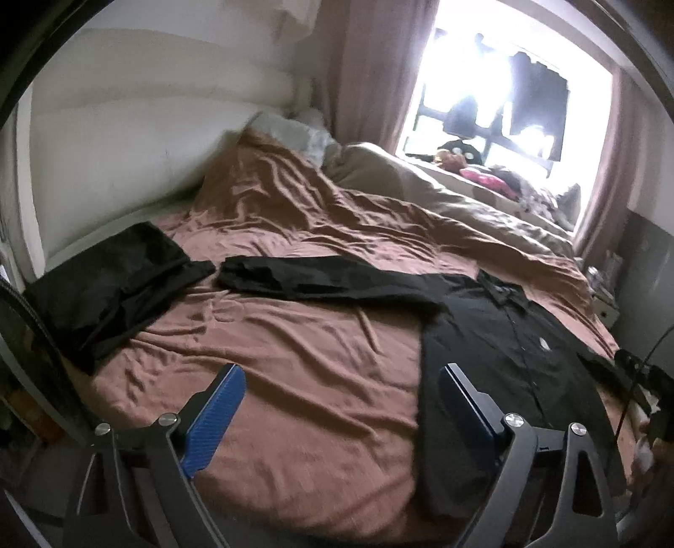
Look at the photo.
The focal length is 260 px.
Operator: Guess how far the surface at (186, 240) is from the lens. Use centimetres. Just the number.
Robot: 54
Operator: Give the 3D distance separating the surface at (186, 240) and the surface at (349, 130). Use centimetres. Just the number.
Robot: 131
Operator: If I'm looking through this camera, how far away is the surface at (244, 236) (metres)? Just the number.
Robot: 0.62
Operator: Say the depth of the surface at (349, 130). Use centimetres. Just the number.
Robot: 140
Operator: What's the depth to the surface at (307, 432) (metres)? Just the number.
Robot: 0.25
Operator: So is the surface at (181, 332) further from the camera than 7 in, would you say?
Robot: yep
